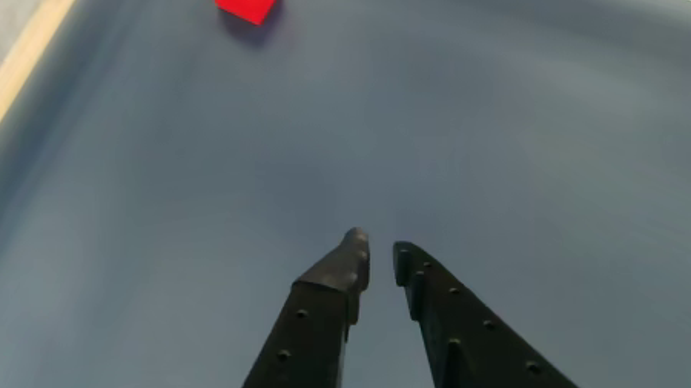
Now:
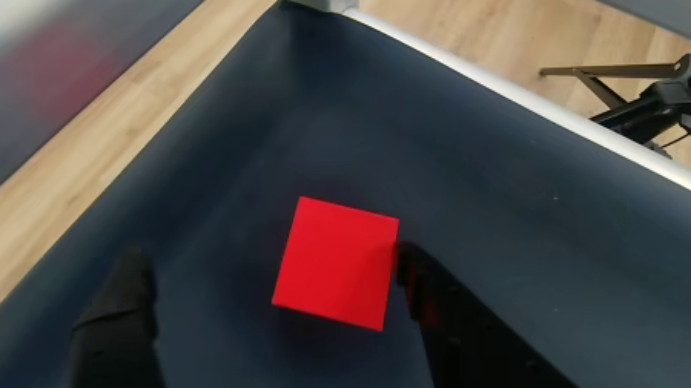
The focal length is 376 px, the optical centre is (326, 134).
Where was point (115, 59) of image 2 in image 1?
out of view
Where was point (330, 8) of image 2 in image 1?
out of view
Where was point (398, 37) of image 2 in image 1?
out of view
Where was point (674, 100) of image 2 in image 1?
out of view
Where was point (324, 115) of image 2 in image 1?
out of view
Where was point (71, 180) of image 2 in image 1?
hidden
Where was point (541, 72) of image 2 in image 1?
out of view
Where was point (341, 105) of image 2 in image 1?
out of view
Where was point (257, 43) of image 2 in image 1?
out of view
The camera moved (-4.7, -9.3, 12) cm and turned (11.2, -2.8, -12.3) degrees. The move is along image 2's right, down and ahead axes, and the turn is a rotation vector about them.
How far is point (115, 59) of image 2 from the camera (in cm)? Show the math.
In image 1: out of view, so can't triangulate
Depth by eye ≈ 8.5 cm
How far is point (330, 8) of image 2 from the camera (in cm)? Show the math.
In image 1: out of view, so can't triangulate
Depth by eye ≈ 16.8 cm
